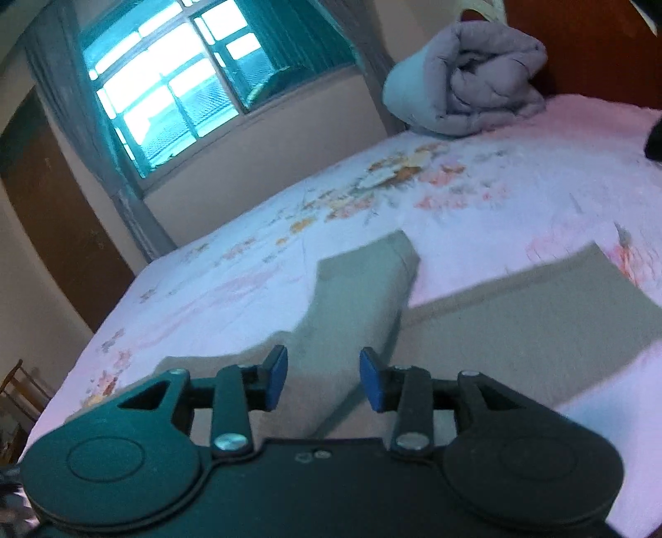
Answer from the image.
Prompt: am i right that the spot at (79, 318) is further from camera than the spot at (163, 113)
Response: Yes

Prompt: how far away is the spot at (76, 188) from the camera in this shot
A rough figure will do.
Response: Approximately 5 feet

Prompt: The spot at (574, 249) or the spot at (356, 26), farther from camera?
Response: The spot at (356, 26)

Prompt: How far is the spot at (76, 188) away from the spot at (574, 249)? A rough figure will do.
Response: Approximately 8 feet

